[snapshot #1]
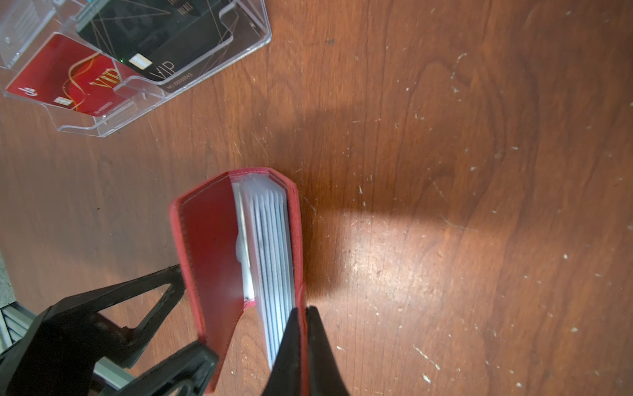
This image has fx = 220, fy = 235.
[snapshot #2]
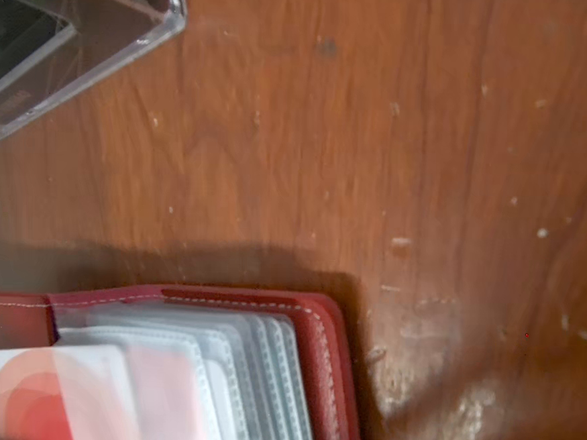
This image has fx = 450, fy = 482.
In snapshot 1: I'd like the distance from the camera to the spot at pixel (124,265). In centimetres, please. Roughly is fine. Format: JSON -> {"estimate_cm": 25}
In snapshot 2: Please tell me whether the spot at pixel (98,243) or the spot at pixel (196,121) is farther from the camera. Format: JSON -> {"estimate": "spot at pixel (98,243)"}
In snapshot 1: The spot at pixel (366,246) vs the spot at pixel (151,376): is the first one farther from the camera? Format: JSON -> {"estimate": true}
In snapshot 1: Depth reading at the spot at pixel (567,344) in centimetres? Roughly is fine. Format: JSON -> {"estimate_cm": 11}
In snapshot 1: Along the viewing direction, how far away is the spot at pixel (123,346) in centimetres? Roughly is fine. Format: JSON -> {"estimate_cm": 16}
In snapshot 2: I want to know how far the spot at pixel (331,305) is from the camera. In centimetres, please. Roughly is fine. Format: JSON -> {"estimate_cm": 9}
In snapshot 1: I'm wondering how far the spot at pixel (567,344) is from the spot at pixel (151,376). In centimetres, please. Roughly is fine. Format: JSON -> {"estimate_cm": 20}
